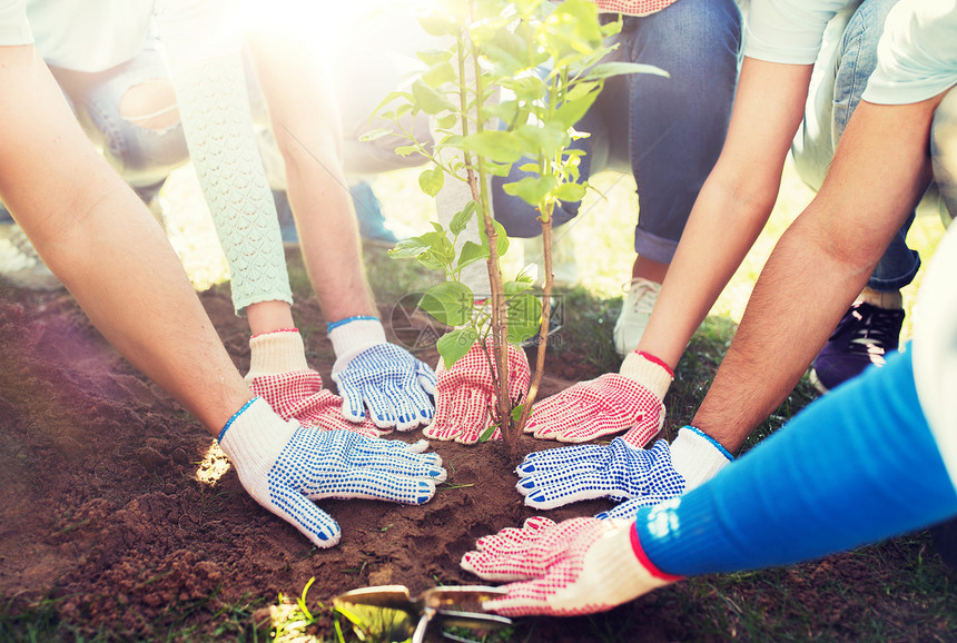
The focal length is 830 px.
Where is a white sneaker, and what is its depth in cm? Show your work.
Pixel: (634, 314)
Opposite edges: (619, 354), (648, 280)
Apparent size = √((648 - 619)² + (354 - 280)²) = 79 px
Real size ≈ 11.3 cm
Distance from the camera = focal length · real size / apparent size = 830 · 11.3 / 79 = 118.7 cm
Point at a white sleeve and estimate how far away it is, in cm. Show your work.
Pixel: (233, 176)
Opposite edges: (201, 62), (266, 300)
Apparent size = √((266 - 201)² + (300 - 62)²) = 247 px
Real size ≈ 29.1 cm
Distance from the camera = focal length · real size / apparent size = 830 · 29.1 / 247 = 97.8 cm
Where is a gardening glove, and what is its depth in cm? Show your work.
Pixel: (322, 468)
Opposite edges: (224, 451), (440, 482)
Apparent size = √((440 - 224)² + (482 - 451)²) = 218 px
Real size ≈ 21.4 cm
Distance from the camera = focal length · real size / apparent size = 830 · 21.4 / 218 = 81.5 cm
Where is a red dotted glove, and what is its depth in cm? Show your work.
Pixel: (565, 567)
Opposite edges: (463, 567), (677, 576)
Apparent size = √((677 - 463)² + (576 - 567)²) = 214 px
Real size ≈ 17.5 cm
Distance from the camera = focal length · real size / apparent size = 830 · 17.5 / 214 = 67.9 cm
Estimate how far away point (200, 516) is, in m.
0.810
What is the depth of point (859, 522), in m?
0.561
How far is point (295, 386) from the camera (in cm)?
94.7
